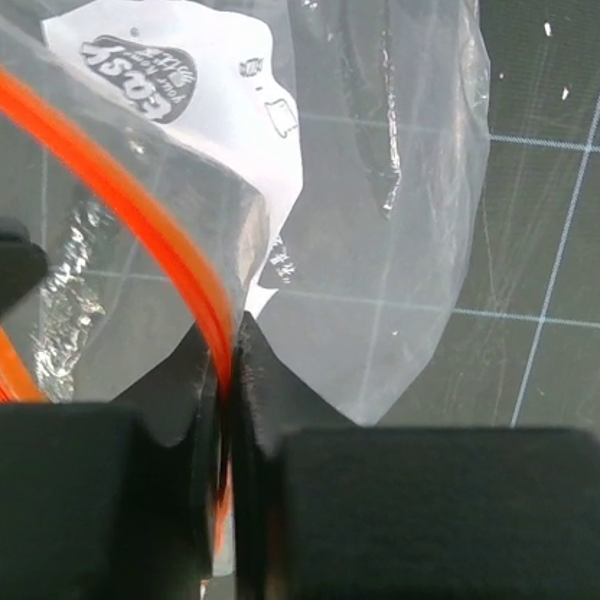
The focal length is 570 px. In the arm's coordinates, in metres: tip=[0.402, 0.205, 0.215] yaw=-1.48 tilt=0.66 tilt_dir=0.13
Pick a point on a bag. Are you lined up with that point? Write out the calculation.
Bag: pixel (266, 41)
Spot straight below the gripper: (239, 213)
Offset right in the picture ≈ 0.013 m
Offset up in the picture ≈ 0.097 m
Picture right, in the arm's axes = (cos(yaw), sin(yaw)) = (cos(-1.48), sin(-1.48)) = (0.091, -0.996)
Picture up, in the arm's axes = (-sin(yaw), cos(yaw)) = (0.996, 0.091)
Move = offset right * picture right + offset up * picture up = 0.013 * (0.091, -0.996) + 0.097 * (0.996, 0.091) = (0.098, -0.004) m
Target = tip + move = (0.402, 0.205) + (0.098, -0.004) = (0.500, 0.201) m
Length of the move = sqrt(0.098^2 + (-0.004)^2) = 0.098 m
Lined up (within 0.02 m)? 0.098 >= 0.02, so no
